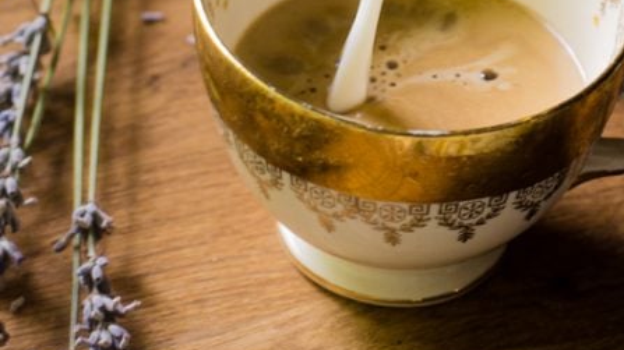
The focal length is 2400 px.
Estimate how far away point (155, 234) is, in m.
0.504
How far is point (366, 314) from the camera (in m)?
0.490
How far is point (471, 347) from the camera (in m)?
0.486
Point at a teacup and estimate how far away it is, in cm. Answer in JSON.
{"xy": [429, 177], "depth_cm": 44.8}
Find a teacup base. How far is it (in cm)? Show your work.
Position in the image: (388, 278)
Edge pixels: (293, 261), (487, 275)
Apparent span = √((487 - 293)² + (275 - 261)²) = 195 px
Actual span ≈ 4.0 cm
Distance from the camera = focal length × actual span / apparent span = 2400 × 4.0 / 195 = 49.2 cm
